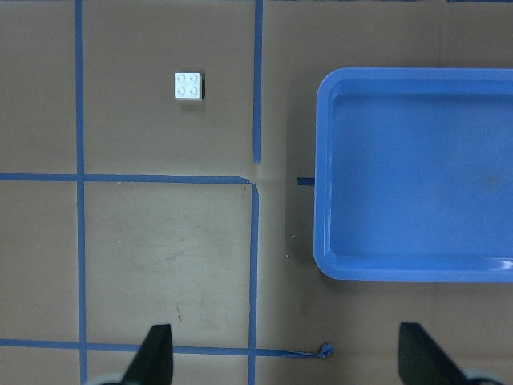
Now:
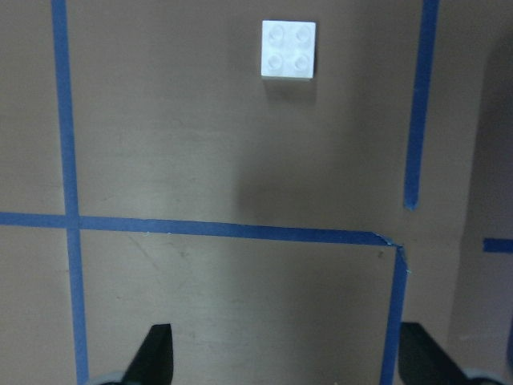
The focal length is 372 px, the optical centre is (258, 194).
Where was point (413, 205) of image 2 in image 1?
[259, 161]
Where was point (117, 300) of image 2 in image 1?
[103, 221]
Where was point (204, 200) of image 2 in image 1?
[150, 163]
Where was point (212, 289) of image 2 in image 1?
[155, 213]
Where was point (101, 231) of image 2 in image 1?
[95, 182]
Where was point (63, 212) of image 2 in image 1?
[76, 172]
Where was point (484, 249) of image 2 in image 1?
[298, 184]
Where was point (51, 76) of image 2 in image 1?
[73, 102]
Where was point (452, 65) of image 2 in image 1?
[269, 91]
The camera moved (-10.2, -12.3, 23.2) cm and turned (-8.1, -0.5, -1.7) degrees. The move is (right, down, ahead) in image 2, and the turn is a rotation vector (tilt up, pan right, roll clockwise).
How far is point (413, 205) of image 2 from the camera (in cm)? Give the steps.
Same point in image 1: (259, 161)
Lens distortion: small
With the camera's turn undone = (259, 161) rotated by (8.1, 0.5, 1.7) degrees = (264, 107)
Parallax in x = 264 - 413 = -149 px
Pixels from centre = 264 - 258 = 6 px
Depth = (focal length * move right - pixels from centre * move ahead) / parallax = (372 * (-10.2) - 6 * 23.2) / (-149) = (-3794.4 - 139.2) / (-149) = -3933.6 / (-149) = 26.4 cm
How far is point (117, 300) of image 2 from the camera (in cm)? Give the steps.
Same point in image 1: (103, 221)
Lens distortion: small
With the camera's turn undone = (103, 221) rotated by (8.1, 0.5, 1.7) degrees = (107, 164)
Parallax in y = 164 - 300 = -136 px
Pixels from centre = 164 - 194 = -30 px
Depth = (focal length * move down - pixels from centre * move ahead) / parallax = (372 * (-12.3) - (-30) * 23.2) / (-136) = (-4575.6 - (-696)) / (-136) = -3879.6 / (-136) = 28.5 cm
